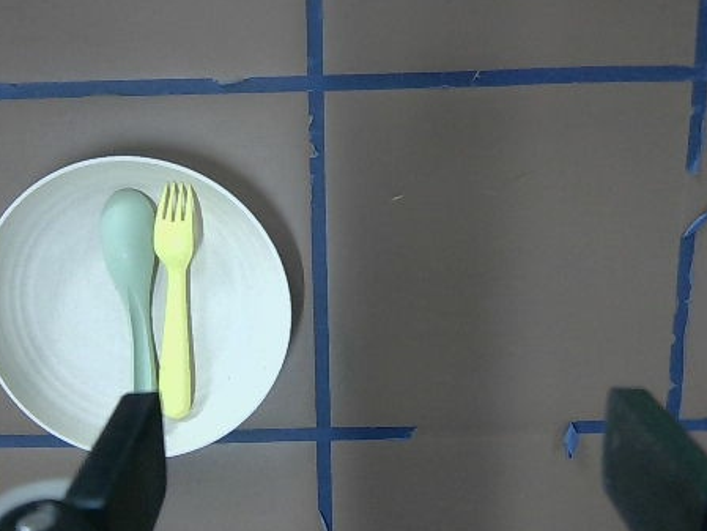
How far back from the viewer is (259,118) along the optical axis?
1.502ft

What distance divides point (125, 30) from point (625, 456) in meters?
0.400

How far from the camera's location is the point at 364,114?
458 millimetres

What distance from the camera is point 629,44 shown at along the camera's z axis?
1.484ft

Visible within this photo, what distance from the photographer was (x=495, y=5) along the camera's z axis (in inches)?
17.48

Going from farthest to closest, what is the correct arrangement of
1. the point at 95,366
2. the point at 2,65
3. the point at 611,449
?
the point at 95,366 > the point at 2,65 > the point at 611,449

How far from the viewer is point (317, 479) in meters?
0.520

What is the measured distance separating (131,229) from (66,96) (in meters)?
0.092

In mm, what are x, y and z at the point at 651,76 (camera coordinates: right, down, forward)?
(184, -117, 458)

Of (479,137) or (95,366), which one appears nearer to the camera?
(479,137)

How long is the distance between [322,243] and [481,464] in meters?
0.191

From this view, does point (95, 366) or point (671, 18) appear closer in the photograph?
point (671, 18)

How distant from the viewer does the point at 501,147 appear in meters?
0.466

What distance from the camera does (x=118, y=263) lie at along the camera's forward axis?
460mm

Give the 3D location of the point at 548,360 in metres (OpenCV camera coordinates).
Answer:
(0.131, 0.063, 0.502)

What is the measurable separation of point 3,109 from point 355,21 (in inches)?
8.92

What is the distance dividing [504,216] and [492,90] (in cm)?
8.1

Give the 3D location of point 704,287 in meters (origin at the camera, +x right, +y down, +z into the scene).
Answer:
(0.231, 0.014, 0.493)

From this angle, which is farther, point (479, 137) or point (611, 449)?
point (479, 137)

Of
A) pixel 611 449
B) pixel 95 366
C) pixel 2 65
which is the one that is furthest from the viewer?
pixel 95 366

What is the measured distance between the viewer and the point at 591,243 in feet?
1.584

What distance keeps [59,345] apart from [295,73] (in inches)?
9.38

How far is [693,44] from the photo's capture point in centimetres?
45.4
